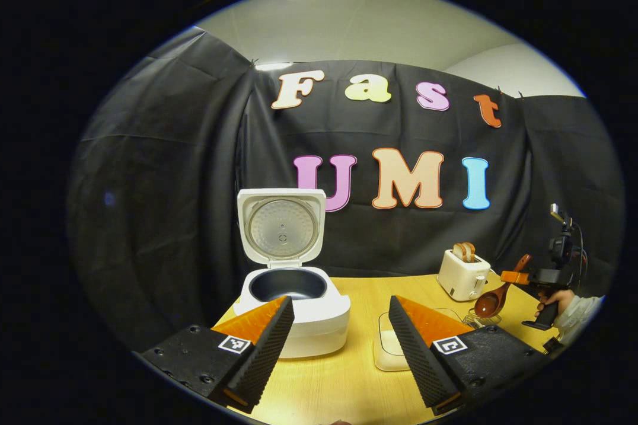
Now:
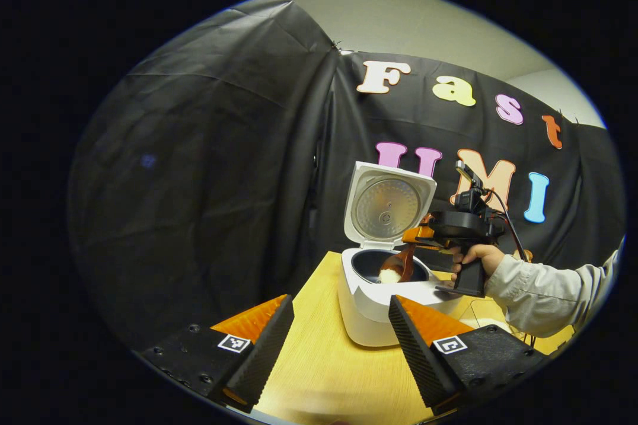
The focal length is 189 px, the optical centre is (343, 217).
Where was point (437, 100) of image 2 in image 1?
[350, 102]
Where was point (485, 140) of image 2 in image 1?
[405, 134]
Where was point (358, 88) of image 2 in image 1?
[272, 105]
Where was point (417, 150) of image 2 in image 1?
[332, 159]
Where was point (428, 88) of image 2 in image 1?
[340, 91]
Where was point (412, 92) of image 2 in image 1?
[325, 99]
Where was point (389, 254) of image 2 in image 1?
[294, 271]
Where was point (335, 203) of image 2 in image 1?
hidden
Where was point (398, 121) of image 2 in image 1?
[311, 133]
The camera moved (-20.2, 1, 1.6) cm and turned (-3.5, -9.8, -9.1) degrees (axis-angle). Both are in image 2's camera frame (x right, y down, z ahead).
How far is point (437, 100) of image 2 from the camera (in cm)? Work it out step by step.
In image 1: (350, 102)
Lens distortion: too large to triangulate
Depth by eye ≈ 66.6 cm
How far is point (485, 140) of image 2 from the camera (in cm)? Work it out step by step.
In image 1: (405, 134)
Lens distortion: too large to triangulate
Depth by eye ≈ 62.3 cm
